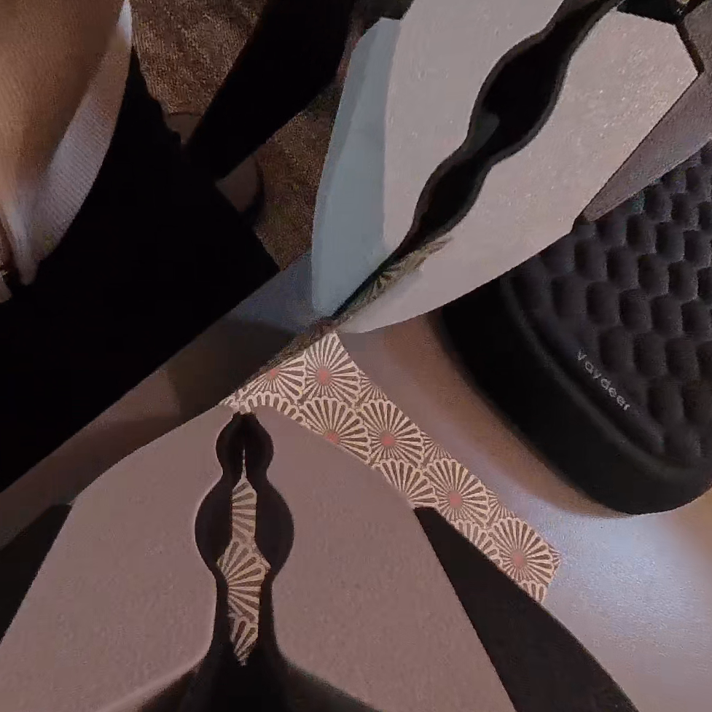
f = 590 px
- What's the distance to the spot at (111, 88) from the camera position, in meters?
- about 0.194 m
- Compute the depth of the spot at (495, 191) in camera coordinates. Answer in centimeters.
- about 13.7 cm
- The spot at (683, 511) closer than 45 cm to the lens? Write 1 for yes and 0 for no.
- 1
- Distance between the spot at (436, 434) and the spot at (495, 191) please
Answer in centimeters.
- about 7.1 cm
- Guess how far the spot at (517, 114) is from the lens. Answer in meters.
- about 0.147 m
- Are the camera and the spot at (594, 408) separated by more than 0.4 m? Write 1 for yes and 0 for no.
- 0
